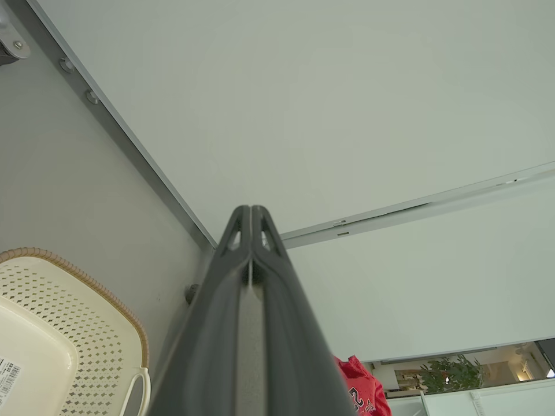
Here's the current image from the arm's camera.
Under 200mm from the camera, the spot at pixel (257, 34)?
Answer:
no
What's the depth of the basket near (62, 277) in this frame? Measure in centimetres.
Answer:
about 36cm
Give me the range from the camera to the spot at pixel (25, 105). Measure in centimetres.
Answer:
about 49cm
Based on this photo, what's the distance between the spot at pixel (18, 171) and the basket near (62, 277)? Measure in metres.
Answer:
about 0.25m
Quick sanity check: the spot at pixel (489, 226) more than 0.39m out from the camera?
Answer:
yes
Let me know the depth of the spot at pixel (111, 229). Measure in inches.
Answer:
about 25in
